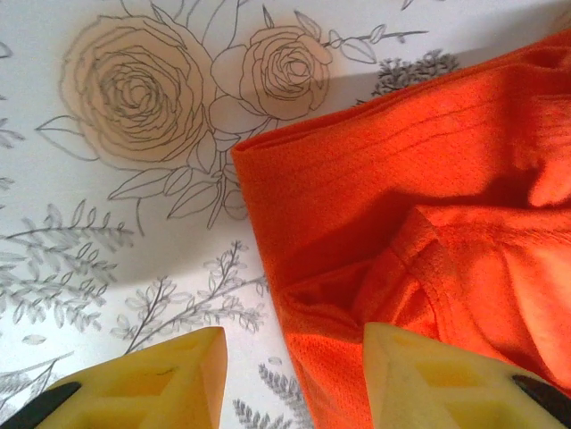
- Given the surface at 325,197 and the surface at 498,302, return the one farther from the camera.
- the surface at 498,302
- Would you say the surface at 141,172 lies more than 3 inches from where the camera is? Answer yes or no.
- yes
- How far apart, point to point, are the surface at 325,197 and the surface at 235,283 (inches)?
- around 1.7 inches
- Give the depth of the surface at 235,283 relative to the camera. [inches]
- around 4.6 inches
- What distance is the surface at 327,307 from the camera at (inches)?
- around 4.4 inches
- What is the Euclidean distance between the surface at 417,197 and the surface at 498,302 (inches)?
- around 2.1 inches
